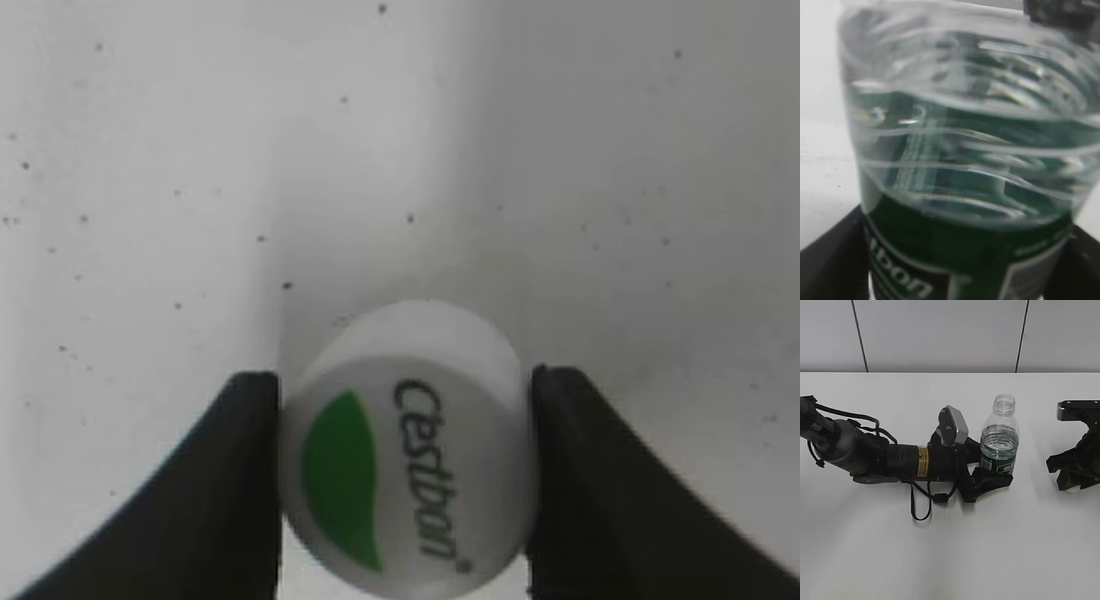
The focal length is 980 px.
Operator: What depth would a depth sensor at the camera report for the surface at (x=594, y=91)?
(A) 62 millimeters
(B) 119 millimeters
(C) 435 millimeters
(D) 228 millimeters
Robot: B
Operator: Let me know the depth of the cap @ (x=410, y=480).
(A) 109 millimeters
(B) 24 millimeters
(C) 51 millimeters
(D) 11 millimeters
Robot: A
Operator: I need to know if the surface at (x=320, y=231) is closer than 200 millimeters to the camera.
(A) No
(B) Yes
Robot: B
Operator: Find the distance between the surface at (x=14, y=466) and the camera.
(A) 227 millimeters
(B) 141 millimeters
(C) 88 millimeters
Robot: B
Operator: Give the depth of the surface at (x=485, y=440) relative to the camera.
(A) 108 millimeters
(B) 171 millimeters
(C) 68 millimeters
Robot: A
